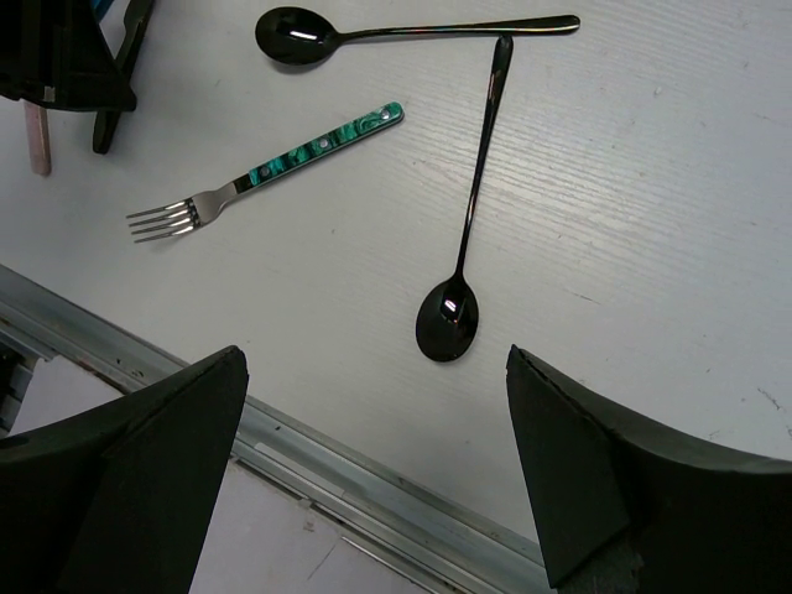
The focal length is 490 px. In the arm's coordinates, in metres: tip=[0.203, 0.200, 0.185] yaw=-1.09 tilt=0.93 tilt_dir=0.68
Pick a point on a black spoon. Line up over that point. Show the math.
Black spoon: pixel (447, 322)
Going straight down, the gripper lands at: (448, 335)
Error right in the picture ≈ 0.000 m
Error up in the picture ≈ 0.008 m
Picture right, in the arm's axes = (cos(yaw), sin(yaw)) = (cos(-1.09), sin(-1.09)) = (0.462, -0.887)
Picture up, in the arm's axes = (-sin(yaw), cos(yaw)) = (0.887, 0.462)
Move = error right × picture right + error up × picture up = 0.000 × (0.462, -0.887) + 0.008 × (0.887, 0.462) = (0.007, 0.004) m
Target = tip + move = (0.203, 0.200) + (0.007, 0.004) = (0.210, 0.204) m
Length of the move = √(0.007² + 0.004²) = 0.008 m
Already lined up (within 0.02 m)? 0.008 < 0.02, so yes
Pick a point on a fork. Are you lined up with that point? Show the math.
Fork: pixel (177, 219)
Going straight down, the gripper lands at: (448, 335)
Error right in the picture ≈ -0.208 m
Error up in the picture ≈ 0.081 m
Picture right, in the arm's axes = (cos(yaw), sin(yaw)) = (cos(-1.09), sin(-1.09)) = (0.462, -0.887)
Picture up, in the arm's axes = (-sin(yaw), cos(yaw)) = (0.887, 0.462)
Move = error right × picture right + error up × picture up = -0.208 × (0.462, -0.887) + 0.081 × (0.887, 0.462) = (-0.024, 0.222) m
Target = tip + move = (0.203, 0.200) + (-0.024, 0.222) = (0.179, 0.422) m
Length of the move = √((-0.024)² + 0.222²) = 0.223 m
Lined up (within 0.02 m)? 0.223 ≥ 0.02, so no
